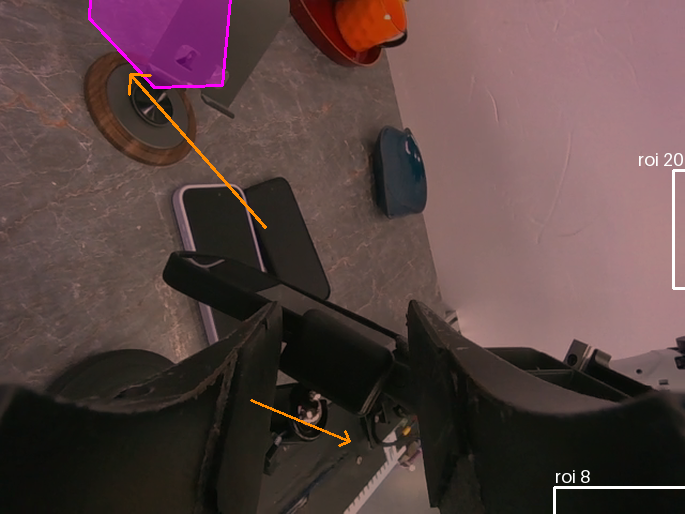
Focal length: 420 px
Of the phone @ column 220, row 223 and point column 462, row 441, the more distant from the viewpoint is the phone @ column 220, row 223.
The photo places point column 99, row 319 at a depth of 28.9 centimeters.
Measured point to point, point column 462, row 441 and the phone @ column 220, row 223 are 33.5 centimeters apart.
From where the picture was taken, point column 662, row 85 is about 63.6 centimeters away.
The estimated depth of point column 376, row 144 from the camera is 65.9 centimeters.
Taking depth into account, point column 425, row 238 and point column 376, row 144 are 22.3 centimeters apart.
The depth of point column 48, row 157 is 28.0 centimeters.
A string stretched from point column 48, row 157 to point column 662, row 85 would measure 79.4 centimeters.
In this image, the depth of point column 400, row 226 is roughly 72.0 centimeters.
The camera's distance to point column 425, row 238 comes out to 79.9 centimeters.
